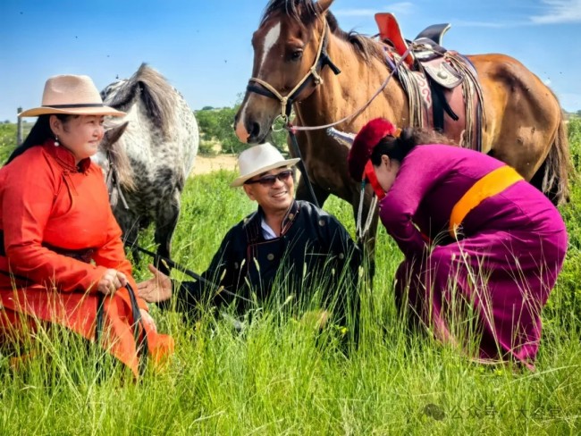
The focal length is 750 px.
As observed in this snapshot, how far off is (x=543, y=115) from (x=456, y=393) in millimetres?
4692

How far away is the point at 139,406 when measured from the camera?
2701mm

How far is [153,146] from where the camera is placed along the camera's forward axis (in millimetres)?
6258

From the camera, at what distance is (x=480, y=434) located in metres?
2.56

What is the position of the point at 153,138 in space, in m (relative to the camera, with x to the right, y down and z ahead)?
(-1.14, -0.66, 6.26)

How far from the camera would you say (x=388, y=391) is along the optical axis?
9.55 feet

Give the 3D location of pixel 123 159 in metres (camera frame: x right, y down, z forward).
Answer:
(-1.18, -0.41, 5.31)

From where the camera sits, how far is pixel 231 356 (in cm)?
309

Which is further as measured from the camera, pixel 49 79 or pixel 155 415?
pixel 49 79

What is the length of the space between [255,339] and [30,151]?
128 centimetres

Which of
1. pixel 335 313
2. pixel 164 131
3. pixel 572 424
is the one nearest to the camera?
pixel 572 424

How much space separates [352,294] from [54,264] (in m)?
1.49

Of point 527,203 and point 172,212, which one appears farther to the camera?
point 172,212

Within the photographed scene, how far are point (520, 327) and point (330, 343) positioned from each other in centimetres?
93

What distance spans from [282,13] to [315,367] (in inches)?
106

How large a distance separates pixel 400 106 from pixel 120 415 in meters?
3.53

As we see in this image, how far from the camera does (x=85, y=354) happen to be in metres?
3.10

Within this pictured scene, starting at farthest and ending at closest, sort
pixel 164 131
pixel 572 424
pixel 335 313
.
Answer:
pixel 164 131, pixel 335 313, pixel 572 424

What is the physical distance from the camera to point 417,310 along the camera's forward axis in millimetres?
3660

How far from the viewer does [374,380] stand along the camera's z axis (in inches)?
118

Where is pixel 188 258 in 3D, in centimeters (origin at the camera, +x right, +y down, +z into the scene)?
(-84, 33, 620)

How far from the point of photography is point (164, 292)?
12.5 ft

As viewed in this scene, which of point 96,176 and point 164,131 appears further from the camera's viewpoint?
point 164,131
